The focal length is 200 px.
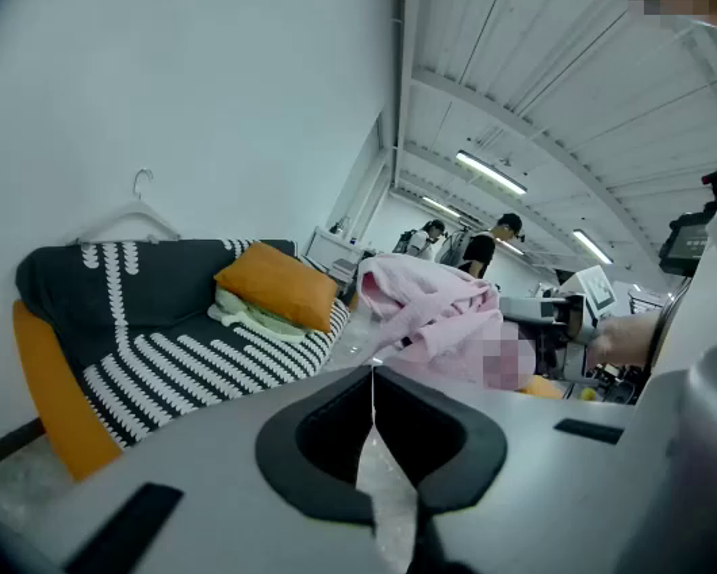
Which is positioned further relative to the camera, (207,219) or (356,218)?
(356,218)

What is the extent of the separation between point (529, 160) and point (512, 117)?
96.8 centimetres

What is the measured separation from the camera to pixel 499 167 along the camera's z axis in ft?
8.301

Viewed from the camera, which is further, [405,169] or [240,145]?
[405,169]

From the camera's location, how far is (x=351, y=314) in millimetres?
1608

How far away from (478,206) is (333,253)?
4.185m

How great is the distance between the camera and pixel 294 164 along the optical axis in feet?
3.571

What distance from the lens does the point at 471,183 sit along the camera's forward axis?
326.6cm

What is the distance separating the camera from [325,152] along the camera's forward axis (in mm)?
1340

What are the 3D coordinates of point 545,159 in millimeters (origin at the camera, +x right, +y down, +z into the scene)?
(2432, -1623, 1725)

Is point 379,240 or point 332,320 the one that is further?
point 379,240

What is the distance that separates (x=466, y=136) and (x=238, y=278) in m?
3.317

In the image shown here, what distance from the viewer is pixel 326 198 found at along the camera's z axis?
6.000 feet

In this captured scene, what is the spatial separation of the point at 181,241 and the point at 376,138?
3.385 m

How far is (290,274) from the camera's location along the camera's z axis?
90.0cm

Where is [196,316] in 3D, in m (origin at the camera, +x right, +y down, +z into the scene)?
(-0.669, 0.131, 0.728)

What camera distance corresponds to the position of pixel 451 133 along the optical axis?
2382mm

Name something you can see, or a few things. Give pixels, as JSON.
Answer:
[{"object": "cloth", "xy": [430, 307]}]
